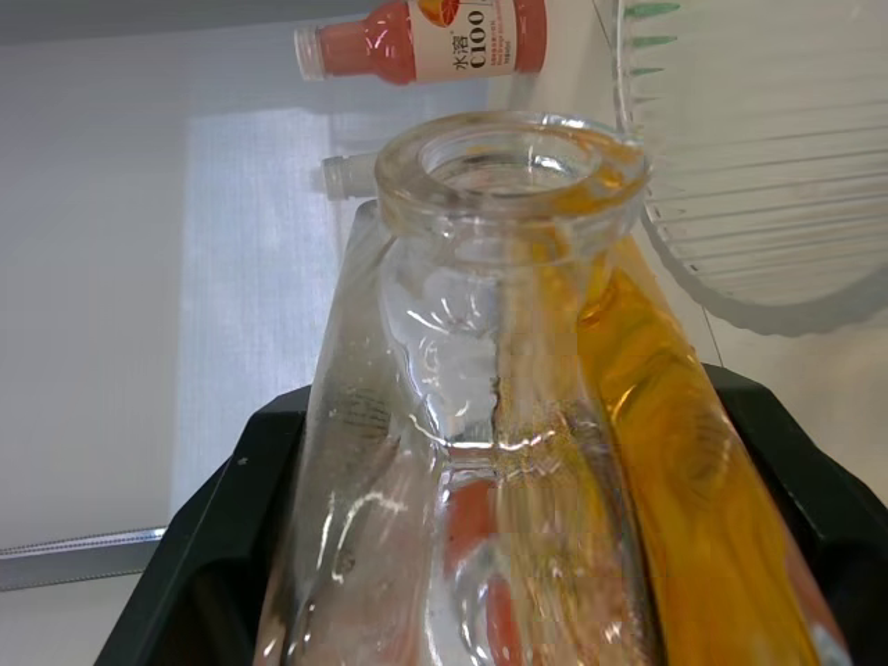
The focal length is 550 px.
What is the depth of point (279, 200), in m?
0.717
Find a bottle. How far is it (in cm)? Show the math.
Position in the image: (421, 40)
Opposite edges: (296, 42), (545, 42)
Apparent span = 545 - 296 = 249 px
Real span ~ 20.0 cm
Depth = focal length * real span / apparent span = 550 * 20.0 / 249 = 44.2 cm
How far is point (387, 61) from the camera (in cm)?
44.0
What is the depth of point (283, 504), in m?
0.064
